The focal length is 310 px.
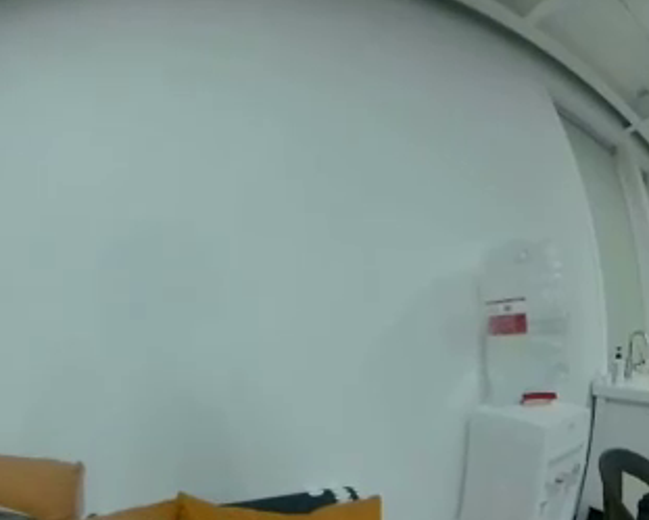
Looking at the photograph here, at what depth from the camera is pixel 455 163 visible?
50.14 inches

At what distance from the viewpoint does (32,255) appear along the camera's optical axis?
1.948 feet

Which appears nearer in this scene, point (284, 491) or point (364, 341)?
point (284, 491)

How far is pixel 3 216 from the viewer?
1.923 ft

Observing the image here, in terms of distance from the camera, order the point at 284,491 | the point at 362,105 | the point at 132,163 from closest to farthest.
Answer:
the point at 284,491, the point at 132,163, the point at 362,105

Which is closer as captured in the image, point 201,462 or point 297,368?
point 201,462

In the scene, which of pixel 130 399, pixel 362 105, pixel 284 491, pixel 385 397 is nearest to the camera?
pixel 130 399

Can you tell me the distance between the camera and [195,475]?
61.1 cm

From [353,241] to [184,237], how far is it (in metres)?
0.475

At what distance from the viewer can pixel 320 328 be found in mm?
860

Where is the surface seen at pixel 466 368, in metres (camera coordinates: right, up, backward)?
(0.484, -0.322, -1.047)

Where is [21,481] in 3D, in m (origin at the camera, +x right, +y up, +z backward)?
(-0.651, -0.468, -0.355)

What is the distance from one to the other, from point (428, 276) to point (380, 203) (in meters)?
0.265

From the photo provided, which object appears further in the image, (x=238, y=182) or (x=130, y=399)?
(x=238, y=182)

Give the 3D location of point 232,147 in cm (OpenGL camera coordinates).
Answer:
(-24.1, 33.2, -91.3)

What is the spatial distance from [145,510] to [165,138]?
0.982 m

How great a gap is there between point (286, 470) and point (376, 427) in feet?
0.955

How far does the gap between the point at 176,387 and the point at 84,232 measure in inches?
18.78

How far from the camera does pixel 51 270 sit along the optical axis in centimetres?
60.6

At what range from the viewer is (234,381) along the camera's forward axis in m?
0.724

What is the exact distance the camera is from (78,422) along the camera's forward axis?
52.2cm

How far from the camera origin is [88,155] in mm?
736

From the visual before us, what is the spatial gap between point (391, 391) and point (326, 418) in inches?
8.56
